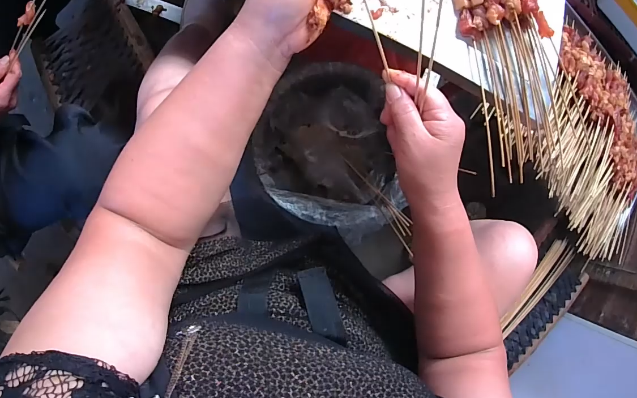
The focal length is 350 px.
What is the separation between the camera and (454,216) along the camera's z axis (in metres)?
0.30

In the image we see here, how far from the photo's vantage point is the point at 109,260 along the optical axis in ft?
0.69

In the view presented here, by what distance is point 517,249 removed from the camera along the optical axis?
381 mm

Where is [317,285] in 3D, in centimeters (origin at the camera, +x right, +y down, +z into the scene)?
(-0.1, 9.3, 36.8)

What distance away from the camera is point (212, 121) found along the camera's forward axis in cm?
25.5

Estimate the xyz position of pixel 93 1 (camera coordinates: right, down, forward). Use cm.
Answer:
(-46.9, -39.3, 52.3)

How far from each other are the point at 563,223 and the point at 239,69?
70.9 cm

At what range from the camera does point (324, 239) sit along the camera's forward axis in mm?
499

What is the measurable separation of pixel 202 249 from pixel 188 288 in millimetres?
53

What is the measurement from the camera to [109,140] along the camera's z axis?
0.34 m

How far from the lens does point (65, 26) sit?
0.53 m

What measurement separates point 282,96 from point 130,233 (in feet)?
1.22

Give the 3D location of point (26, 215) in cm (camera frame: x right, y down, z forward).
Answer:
(-39.5, 3.9, 35.1)

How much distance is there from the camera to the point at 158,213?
256mm

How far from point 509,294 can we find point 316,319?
23.9cm

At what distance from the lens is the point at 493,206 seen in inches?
31.92

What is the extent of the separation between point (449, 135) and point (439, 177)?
0.04 meters

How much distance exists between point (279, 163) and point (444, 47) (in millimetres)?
335
